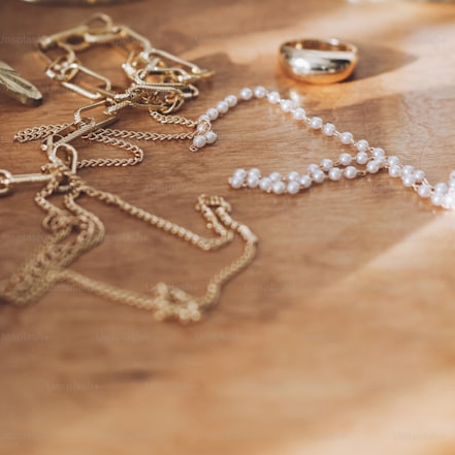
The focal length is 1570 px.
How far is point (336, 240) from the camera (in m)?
0.39
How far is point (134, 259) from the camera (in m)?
0.39
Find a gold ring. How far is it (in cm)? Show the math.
Pixel: (318, 60)
Edges: (278, 59), (357, 60)
Size in pixels = √((357 - 278)² + (60 - 59)²) = 79 px
True size ≈ 2.3 cm
Depth = focal length × true size / size in pixels = 1570 × 2.3 / 79 = 45.7 cm
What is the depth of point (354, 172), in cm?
41.3
